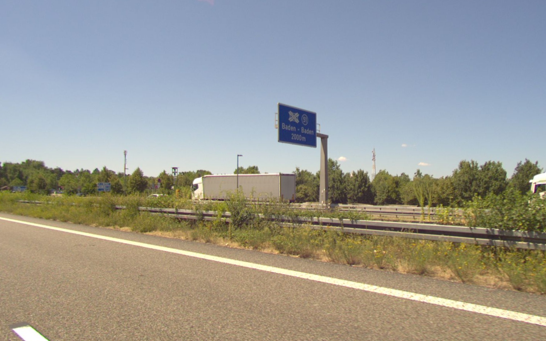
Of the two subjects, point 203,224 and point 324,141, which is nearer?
point 203,224

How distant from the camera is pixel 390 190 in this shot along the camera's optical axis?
47.9 meters

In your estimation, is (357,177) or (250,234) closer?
(250,234)

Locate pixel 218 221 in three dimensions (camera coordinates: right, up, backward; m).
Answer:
(-1.67, -1.55, -12.03)

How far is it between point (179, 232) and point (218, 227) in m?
1.62

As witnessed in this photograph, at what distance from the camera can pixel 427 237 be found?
7446mm

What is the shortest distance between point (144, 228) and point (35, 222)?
29.0 ft

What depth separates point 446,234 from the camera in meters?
7.23

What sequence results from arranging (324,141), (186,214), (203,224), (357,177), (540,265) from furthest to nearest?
(357,177) → (324,141) → (186,214) → (203,224) → (540,265)

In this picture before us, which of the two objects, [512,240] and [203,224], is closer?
[512,240]

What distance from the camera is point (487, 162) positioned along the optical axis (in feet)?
130

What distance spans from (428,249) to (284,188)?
34.3 m

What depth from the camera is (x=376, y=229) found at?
324 inches

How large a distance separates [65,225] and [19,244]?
5.82 metres

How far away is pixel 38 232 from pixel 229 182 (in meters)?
33.1

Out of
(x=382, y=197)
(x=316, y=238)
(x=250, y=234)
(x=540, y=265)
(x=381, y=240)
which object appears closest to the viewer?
(x=540, y=265)

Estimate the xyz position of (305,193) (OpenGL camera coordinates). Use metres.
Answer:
(4.77, -3.19, -55.40)

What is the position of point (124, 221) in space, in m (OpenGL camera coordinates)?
(-5.81, -1.96, -15.34)

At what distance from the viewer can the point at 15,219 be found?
2085 cm

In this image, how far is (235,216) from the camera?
1143cm

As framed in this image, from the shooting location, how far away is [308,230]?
9.14 m

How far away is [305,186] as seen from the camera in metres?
59.9

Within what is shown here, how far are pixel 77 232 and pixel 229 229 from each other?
6.04 m
